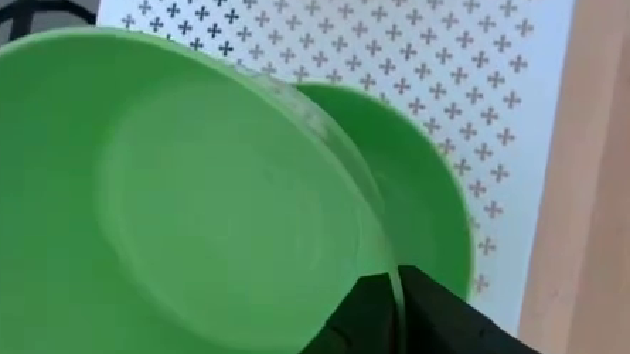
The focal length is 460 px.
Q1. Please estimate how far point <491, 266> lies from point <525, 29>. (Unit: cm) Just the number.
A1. 10.4

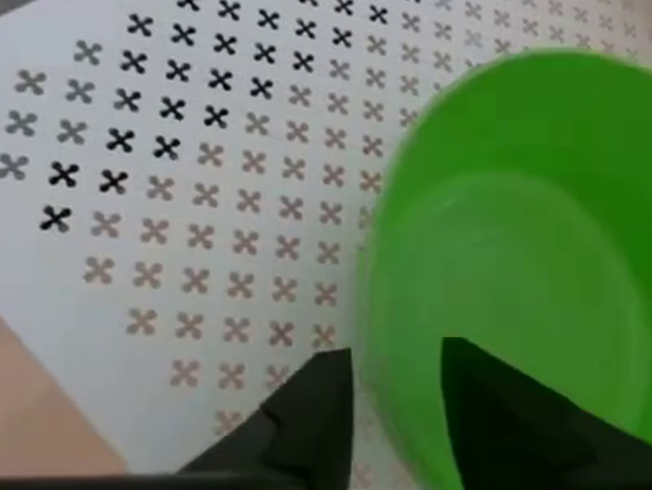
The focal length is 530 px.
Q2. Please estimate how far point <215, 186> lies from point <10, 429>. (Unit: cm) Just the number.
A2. 18.6

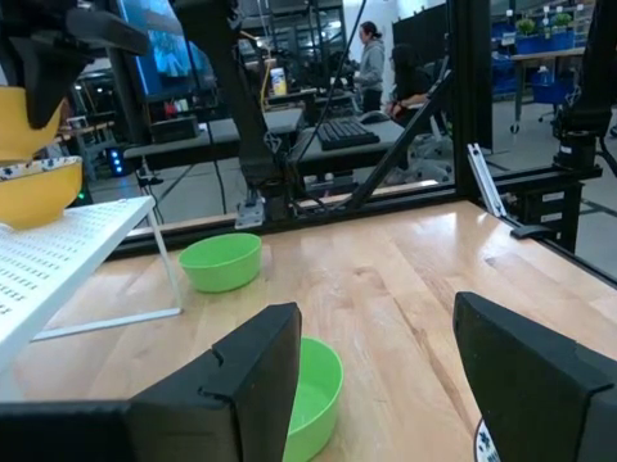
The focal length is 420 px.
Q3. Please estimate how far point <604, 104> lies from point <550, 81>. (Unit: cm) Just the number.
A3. 388.5

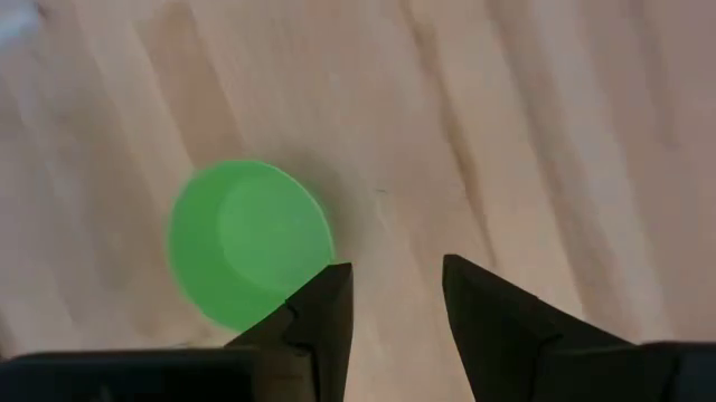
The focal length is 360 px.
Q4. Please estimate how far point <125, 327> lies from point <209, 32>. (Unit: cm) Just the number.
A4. 27.4

